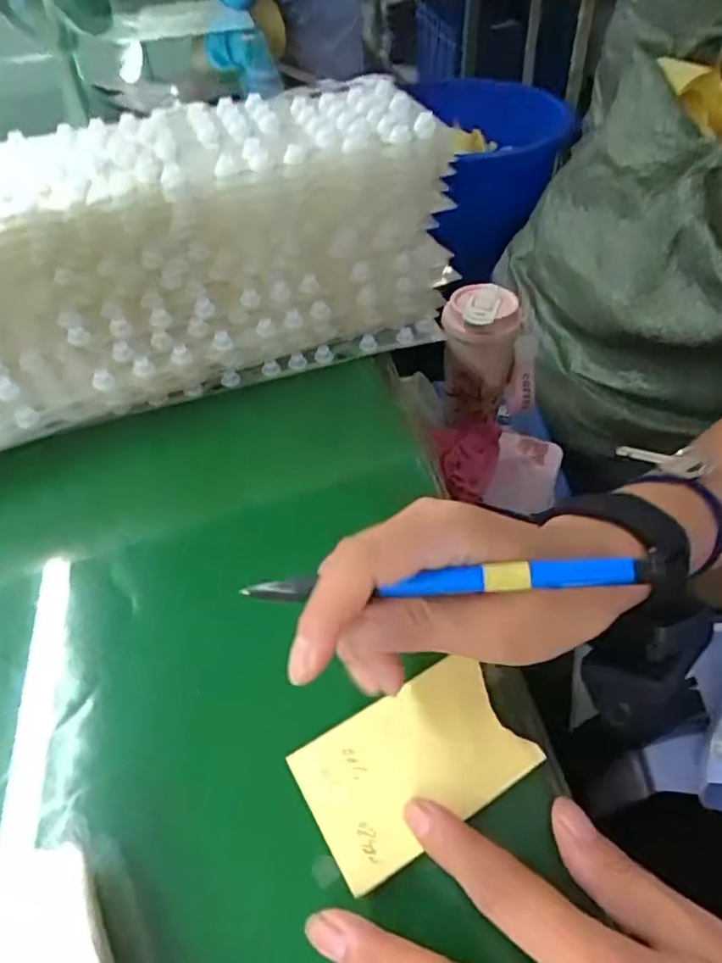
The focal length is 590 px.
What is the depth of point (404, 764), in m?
0.236
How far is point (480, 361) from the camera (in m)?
0.678
